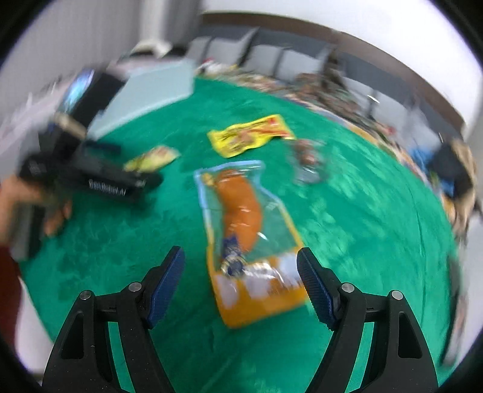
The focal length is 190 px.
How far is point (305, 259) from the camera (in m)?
0.10
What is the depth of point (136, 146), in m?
0.25
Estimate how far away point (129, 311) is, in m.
0.05
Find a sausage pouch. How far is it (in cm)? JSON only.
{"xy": [255, 284], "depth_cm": 14.7}
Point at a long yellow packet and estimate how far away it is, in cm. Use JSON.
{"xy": [230, 142], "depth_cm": 28.1}
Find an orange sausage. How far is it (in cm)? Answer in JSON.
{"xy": [242, 212], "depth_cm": 18.1}
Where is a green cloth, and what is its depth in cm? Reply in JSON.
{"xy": [373, 224], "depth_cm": 21.6}
